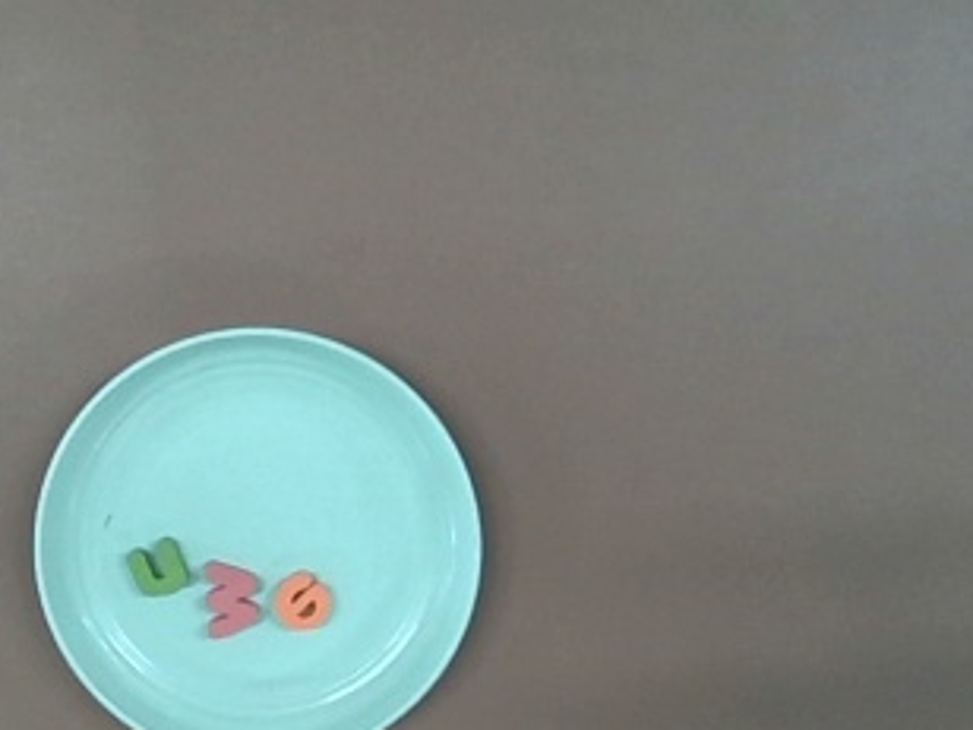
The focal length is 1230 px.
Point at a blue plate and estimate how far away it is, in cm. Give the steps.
Position in the image: (266, 450)
Edges: (36, 548), (478, 548)
Apparent span = 478 - 36 = 442 px
Physical span ~ 19.8 cm
Distance = focal length * physical span / apparent span = 1230 * 19.8 / 442 = 55.1 cm
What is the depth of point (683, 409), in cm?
55.5
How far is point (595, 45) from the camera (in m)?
0.532
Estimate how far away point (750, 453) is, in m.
0.557
